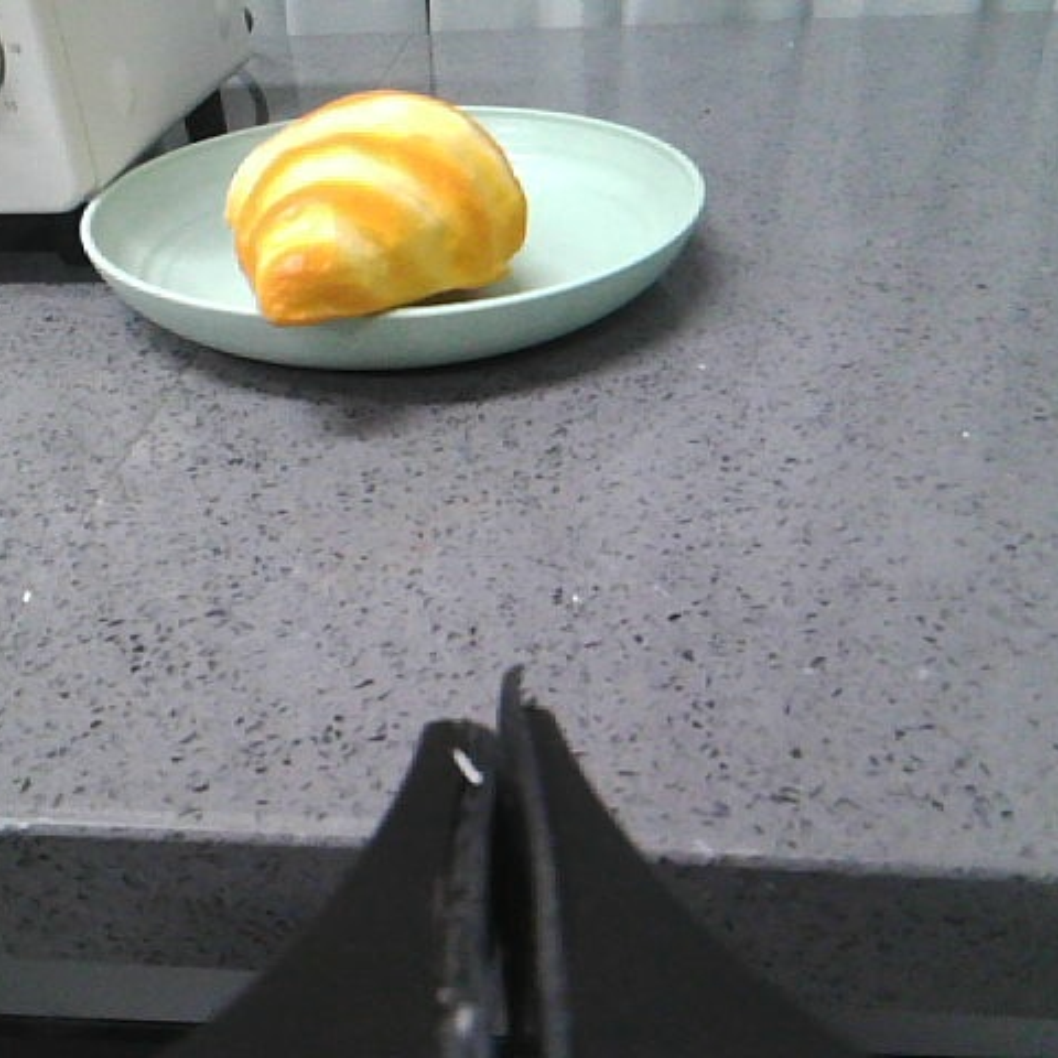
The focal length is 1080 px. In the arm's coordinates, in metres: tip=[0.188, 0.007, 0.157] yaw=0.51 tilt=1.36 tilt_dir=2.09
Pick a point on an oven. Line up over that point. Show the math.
Oven: pixel (18, 91)
Where the gripper would land: below the image
Error right in the image ~ -0.137 m
Error up in the image ~ 0.261 m
Image right, in the arm's axes = (cos(yaw), sin(yaw)) = (cos(0.51), sin(0.51)) = (0.873, 0.488)
Image up, in the arm's axes = (-sin(yaw), cos(yaw)) = (-0.488, 0.873)
Move = error right * image right + error up * image up = -0.137 * (0.873, 0.488) + 0.261 * (-0.488, 0.873) = (-0.247, 0.161) m
New position = tip + move = (0.188, 0.007) + (-0.247, 0.161) = (-0.059, 0.168) m
Distance to move = sqrt((-0.247)**2 + 0.161**2) = 0.295 m
Already lined up (within 0.02 m)? 0.295 >= 0.02, so no
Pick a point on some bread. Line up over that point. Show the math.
Bread: pixel (373, 203)
Where the gripper would land: below the image
Error right in the image ~ -0.026 m
Error up in the image ~ 0.179 m
Image right, in the arm's axes = (cos(yaw), sin(yaw)) = (cos(0.51), sin(0.51)) = (0.873, 0.488)
Image up, in the arm's axes = (-sin(yaw), cos(yaw)) = (-0.488, 0.873)
Move = error right * image right + error up * image up = -0.026 * (0.873, 0.488) + 0.179 * (-0.488, 0.873) = (-0.110, 0.144) m
New position = tip + move = (0.188, 0.007) + (-0.110, 0.144) = (0.078, 0.151) m
Distance to move = sqrt((-0.110)**2 + 0.144**2) = 0.181 m
Already lined up (within 0.02 m)? 0.181 >= 0.02, so no
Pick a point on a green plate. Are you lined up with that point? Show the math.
Green plate: pixel (622, 210)
Where the gripper would land: below the image
Error right in the image ~ 0.047 m
Error up in the image ~ 0.292 m
Image right, in the arm's axes = (cos(yaw), sin(yaw)) = (cos(0.51), sin(0.51)) = (0.873, 0.488)
Image up, in the arm's axes = (-sin(yaw), cos(yaw)) = (-0.488, 0.873)
Move = error right * image right + error up * image up = 0.047 * (0.873, 0.488) + 0.292 * (-0.488, 0.873) = (-0.101, 0.278) m
New position = tip + move = (0.188, 0.007) + (-0.101, 0.278) = (0.087, 0.285) m
Distance to move = sqrt((-0.101)**2 + 0.278**2) = 0.296 m
Lined up (within 0.02 m)? 0.296 >= 0.02, so no
